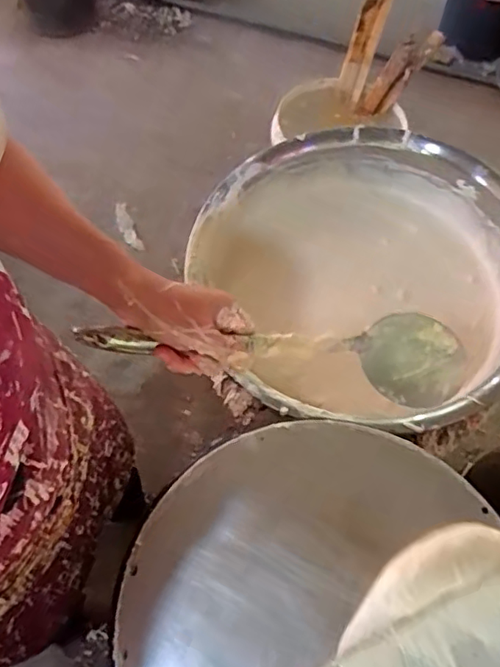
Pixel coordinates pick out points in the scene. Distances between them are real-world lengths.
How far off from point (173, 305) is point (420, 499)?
0.316 metres

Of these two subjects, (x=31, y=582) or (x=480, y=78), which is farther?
(x=480, y=78)

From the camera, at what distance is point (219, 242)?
1036mm

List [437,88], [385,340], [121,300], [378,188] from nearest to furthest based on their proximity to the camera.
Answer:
[121,300] < [385,340] < [378,188] < [437,88]

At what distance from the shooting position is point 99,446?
0.736 meters

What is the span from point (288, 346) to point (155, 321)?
0.124m

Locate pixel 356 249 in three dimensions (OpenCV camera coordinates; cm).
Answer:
(17.8, -14.1, 100.0)

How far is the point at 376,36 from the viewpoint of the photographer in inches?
46.68

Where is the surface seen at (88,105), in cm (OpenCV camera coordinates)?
(-57.3, -80.5, 208.5)

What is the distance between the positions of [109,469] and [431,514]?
1.434 ft

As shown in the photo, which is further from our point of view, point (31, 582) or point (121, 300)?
point (31, 582)

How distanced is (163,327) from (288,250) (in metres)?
0.574

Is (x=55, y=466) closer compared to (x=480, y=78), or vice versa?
(x=55, y=466)

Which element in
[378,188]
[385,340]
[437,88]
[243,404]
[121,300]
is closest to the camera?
[121,300]

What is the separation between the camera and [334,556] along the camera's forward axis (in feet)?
1.819

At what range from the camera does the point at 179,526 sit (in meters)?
0.574

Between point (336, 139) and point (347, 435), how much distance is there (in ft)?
1.848

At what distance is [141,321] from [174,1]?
2238 millimetres

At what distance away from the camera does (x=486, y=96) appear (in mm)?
2079

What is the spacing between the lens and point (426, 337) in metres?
0.544

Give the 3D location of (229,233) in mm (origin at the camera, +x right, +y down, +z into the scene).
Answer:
(-36, -174, 1028)

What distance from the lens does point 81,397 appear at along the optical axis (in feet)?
2.223

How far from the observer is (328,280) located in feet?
3.279
